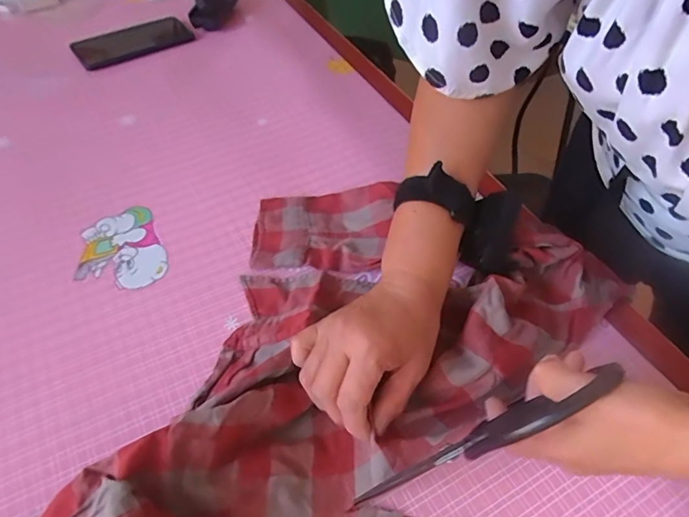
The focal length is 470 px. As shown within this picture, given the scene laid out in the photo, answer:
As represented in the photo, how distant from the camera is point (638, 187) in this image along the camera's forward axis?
401 mm

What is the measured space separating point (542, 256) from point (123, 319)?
375mm

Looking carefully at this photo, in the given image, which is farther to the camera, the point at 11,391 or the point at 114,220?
the point at 114,220

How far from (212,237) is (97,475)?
395 mm

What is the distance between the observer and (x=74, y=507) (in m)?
0.29

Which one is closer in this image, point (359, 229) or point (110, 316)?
point (110, 316)

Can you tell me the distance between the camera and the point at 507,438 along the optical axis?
0.849 ft

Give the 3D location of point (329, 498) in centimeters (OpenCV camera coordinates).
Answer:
(-1.0, 16.9, 32.4)

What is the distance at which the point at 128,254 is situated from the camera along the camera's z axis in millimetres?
495

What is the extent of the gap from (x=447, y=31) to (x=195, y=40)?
60.5 cm

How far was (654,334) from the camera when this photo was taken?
0.48 m

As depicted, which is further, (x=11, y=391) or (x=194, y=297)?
(x=194, y=297)

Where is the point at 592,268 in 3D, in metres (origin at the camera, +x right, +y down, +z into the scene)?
(0.234, 0.009, 0.424)

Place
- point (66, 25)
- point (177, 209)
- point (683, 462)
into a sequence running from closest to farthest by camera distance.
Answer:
point (683, 462) < point (177, 209) < point (66, 25)

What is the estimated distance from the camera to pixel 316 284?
438 mm

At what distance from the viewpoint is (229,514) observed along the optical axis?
0.31 metres

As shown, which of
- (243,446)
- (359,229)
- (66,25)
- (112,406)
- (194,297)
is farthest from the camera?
(66,25)

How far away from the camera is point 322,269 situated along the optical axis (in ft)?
1.52

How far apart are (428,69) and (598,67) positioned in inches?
4.56

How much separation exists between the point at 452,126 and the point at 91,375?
1.155ft

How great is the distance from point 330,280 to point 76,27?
80.1 centimetres

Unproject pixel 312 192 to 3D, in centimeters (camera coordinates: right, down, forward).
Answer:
(-6.6, -14.2, 105.0)

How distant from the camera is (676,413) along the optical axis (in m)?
0.23
